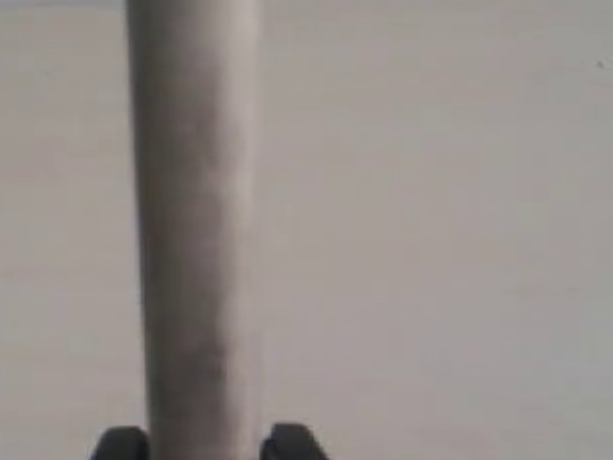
What's the straight distance from the point at (47,366) over to the point at (346,125)? Measure in centimetres. Tell me briefly.
The point at (47,366) and the point at (346,125) sit about 17.1 centimeters from each other.
Is the point at (53,392) nearer to the point the photo was taken from than the point at (316,47)? Return a boolean.
True
Need depth of the point at (284,408) from the camera. Measure in centimetres. Tell me briefly.
Along the camera's viewing axis, the point at (284,408) is 32.2 centimeters out.
In this picture, how far from the camera is the point at (346,125)? Measure in centimetres. Tell me briefly.
Along the camera's viewing axis, the point at (346,125) is 43.5 centimeters out.
Checking: how far is the point at (47,366) from my camera right now? Measure in centimetres. Tell me briefly.
The estimated depth of the point at (47,366) from the camera is 34.2 centimeters.
